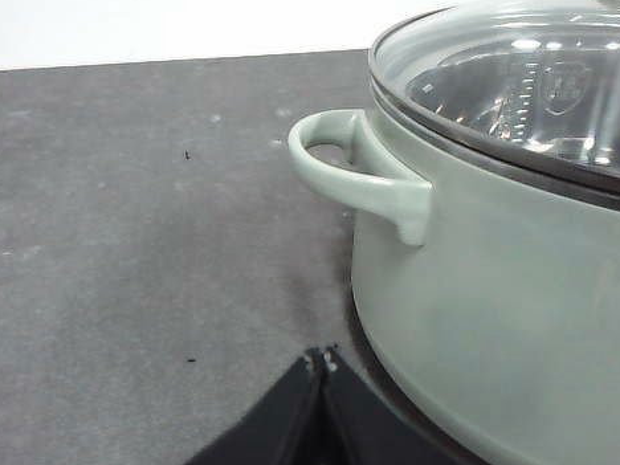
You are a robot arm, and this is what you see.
the point at <166, 113> depth from viewpoint (m): 0.59
camera-to-point at <109, 162> distance (m): 0.50
the point at <168, 92> z distance from camera (m): 0.64
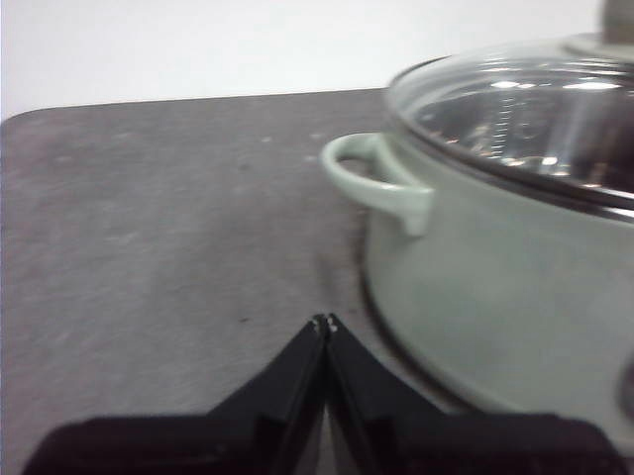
the point at <194, 216> depth from viewpoint (m): 0.42
camera-to-point at <361, 185> distance (m): 0.20
the point at <38, 125> z distance from camera (m): 0.63
